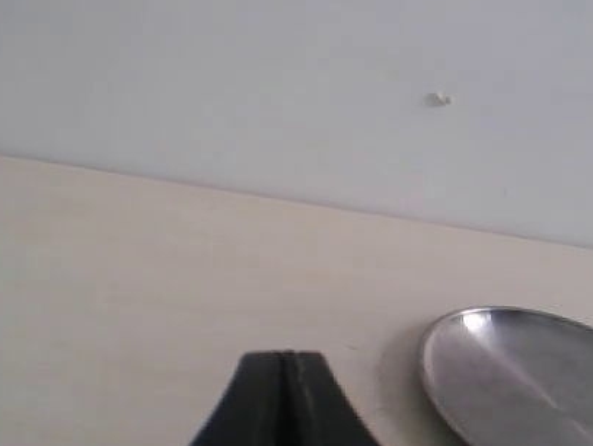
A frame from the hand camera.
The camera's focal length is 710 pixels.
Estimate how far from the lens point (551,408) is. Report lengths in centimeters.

The z-distance from the camera to point (551,408) is 48.1 centimeters.

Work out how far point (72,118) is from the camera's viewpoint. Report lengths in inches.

Seen from the camera, point (72,118) lies at a depth of 26.1 inches.

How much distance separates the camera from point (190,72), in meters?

The depth of point (190,72) is 0.641 meters.

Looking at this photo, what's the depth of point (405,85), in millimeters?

From the viewpoint of this photo, point (405,85) is 647 millimeters away.

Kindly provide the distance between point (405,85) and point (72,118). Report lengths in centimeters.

The distance separating point (405,85) and point (72,118) is roughly 30.9 centimeters.

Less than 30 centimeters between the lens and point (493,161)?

No

